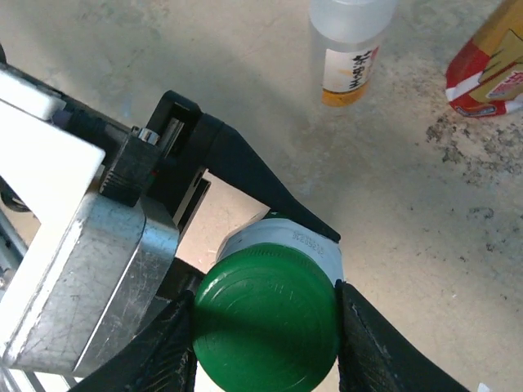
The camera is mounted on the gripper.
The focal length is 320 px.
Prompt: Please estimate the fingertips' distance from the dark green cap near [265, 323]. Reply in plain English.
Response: Distance from the claw tips to the dark green cap near [265, 323] is estimated at 1.3 centimeters.

